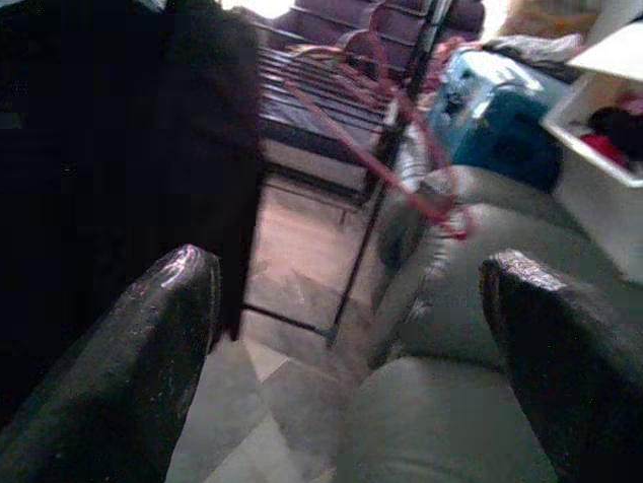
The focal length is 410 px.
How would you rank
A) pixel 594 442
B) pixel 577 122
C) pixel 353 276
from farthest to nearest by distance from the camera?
pixel 353 276
pixel 577 122
pixel 594 442

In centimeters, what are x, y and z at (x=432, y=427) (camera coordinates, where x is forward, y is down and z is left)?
(44.0, 19.9, -11.9)

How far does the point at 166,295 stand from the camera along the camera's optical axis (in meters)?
0.072

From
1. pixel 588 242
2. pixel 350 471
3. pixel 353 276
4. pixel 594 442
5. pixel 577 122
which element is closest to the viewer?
pixel 594 442

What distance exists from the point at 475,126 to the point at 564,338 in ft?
2.702

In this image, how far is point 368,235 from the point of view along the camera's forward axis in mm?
1028

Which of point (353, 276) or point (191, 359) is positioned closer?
point (191, 359)

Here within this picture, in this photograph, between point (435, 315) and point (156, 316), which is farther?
point (435, 315)

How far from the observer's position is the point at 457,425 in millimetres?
443

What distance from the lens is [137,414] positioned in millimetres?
62

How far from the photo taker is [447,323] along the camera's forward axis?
51.5cm

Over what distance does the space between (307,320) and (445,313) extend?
630mm

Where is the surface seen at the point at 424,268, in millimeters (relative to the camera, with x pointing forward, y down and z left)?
(555, 36, -139)

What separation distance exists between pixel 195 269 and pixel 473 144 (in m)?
0.840

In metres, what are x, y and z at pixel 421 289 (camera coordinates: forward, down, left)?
(0.540, 0.063, -0.132)

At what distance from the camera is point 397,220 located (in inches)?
35.84

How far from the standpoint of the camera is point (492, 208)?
22.96 inches

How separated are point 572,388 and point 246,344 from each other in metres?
0.977

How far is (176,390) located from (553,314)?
0.069 metres

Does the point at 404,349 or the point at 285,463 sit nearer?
the point at 404,349

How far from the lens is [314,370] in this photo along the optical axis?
98.1 cm

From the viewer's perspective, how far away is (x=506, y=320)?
87 millimetres

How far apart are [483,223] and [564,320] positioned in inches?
20.36
